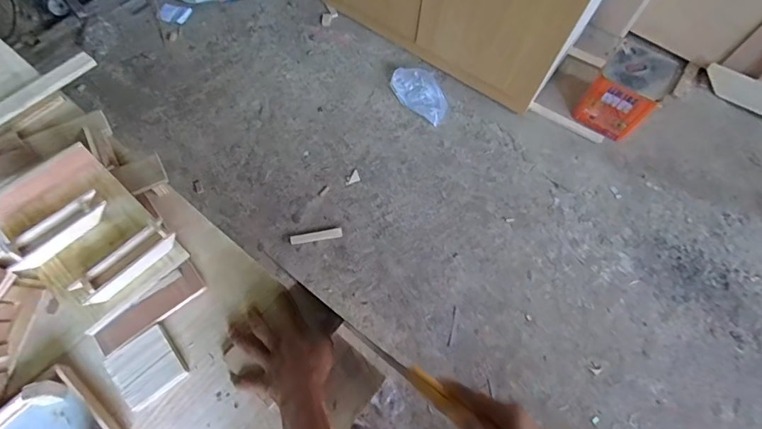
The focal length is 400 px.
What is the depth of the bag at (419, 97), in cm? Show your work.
Endpoints: (393, 72), (447, 110)
Real size: about 28.7 cm
Size in the image = sqrt((447 - 393)^2 + (110 - 72)^2) = 66 px
Distance = focal length * real size / size in the image = 400 * 28.7 / 66 = 173.9 cm
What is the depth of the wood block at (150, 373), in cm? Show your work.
Endpoints: (117, 388), (174, 349)
Real size: about 9.3 cm
Size in the image = sqrt((174 - 117)^2 + (388 - 349)^2) = 69 px
Distance = focal length * real size / size in the image = 400 * 9.3 / 69 = 53.9 cm
